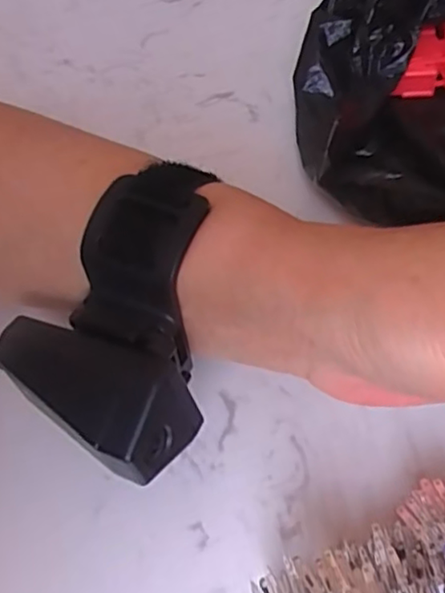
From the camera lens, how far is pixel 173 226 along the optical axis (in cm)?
19.3

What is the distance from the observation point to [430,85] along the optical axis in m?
0.323

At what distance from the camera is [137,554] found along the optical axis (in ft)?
0.746

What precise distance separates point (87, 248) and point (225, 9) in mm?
262

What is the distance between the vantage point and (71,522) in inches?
9.27

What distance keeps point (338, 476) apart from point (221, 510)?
0.140 feet

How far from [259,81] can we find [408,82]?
8.6 centimetres

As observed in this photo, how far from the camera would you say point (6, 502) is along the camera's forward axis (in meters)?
0.240

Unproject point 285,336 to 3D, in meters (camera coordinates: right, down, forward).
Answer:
(0.019, 0.011, 0.186)

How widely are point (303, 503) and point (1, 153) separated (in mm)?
163

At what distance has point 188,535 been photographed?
228 millimetres

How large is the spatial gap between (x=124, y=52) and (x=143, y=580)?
0.933 feet

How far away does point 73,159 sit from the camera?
8.57 inches

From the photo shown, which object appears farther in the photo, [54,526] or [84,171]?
[54,526]

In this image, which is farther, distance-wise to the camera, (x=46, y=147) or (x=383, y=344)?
(x=46, y=147)

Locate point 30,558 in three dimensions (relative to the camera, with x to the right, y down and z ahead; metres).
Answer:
(-0.063, 0.086, 0.232)

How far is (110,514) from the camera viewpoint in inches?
9.24

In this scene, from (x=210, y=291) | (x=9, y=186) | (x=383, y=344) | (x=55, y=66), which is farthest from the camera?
(x=55, y=66)

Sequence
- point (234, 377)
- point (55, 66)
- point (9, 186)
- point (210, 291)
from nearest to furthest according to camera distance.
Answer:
point (210, 291), point (9, 186), point (234, 377), point (55, 66)

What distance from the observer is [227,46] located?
370 millimetres

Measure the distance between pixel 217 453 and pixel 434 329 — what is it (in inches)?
4.51

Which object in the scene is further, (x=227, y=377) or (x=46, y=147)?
(x=227, y=377)

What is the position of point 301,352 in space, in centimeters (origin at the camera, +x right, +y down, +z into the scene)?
(2.4, 1.6, 18.8)
